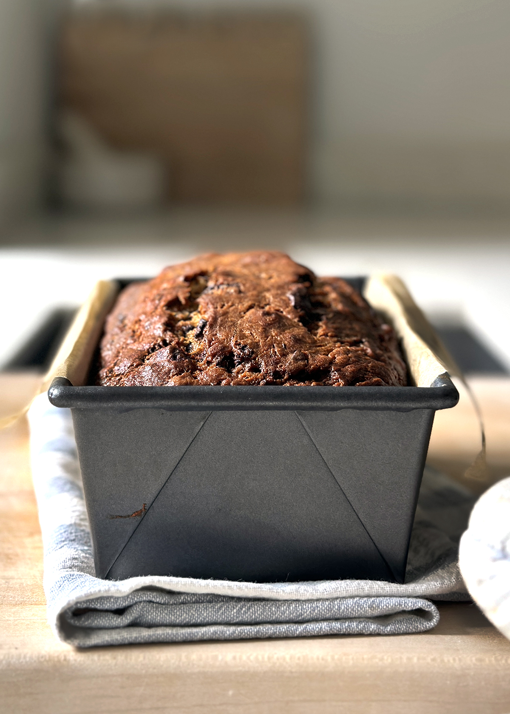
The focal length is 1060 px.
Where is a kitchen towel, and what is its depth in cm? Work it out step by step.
Location: (225, 600)
Endpoints: (46, 554), (468, 597)
Apparent span = √((468 − 46)² + (597 − 554)²) = 424 px
Actual span ≈ 14.6 cm
Distance = focal length × actual span / apparent span = 1060 × 14.6 / 424 = 36.5 cm
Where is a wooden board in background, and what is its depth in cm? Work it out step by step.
Location: (196, 96)
Endpoints: (61, 38), (304, 141)
Apparent span = √((304 − 61)² + (141 − 38)²) = 264 px
Actual span ≈ 27.0 cm
Distance = focal length × actual span / apparent span = 1060 × 27.0 / 264 = 108.4 cm
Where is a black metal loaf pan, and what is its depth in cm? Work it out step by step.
Location: (251, 467)
Endpoints: (80, 464), (423, 467)
Apparent span = √((423 − 80)² + (467 − 464)²) = 343 px
Actual span ≈ 11.7 cm
Distance = focal length × actual span / apparent span = 1060 × 11.7 / 343 = 36.2 cm
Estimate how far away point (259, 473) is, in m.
0.359
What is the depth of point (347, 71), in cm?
105.6
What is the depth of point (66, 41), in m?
1.034
